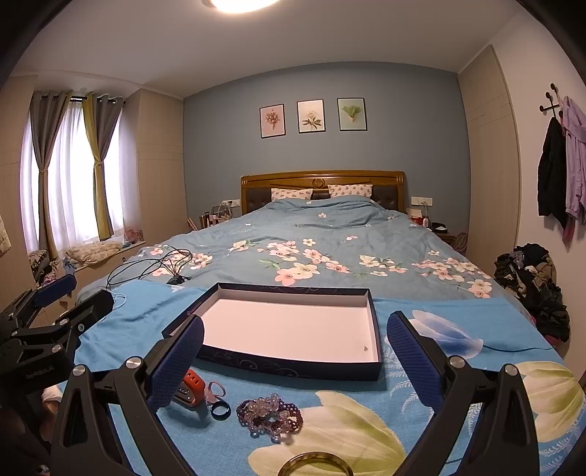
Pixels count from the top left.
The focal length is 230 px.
In the depth comparison of the point at (474, 296) and the point at (162, 419), the closer one is the point at (162, 419).
Of the point at (253, 222) and the point at (405, 189), the one nearer the lens is the point at (253, 222).
The point at (401, 220) lies at roughly 1.5 m from the camera.
The real-world distance between the point at (405, 189) and the point at (301, 165) is approximately 1.2 m.
The point at (435, 179) and the point at (401, 220) sit about 1.0 m from each other.
The point at (435, 179) lies at roughly 2.0 m from the camera.
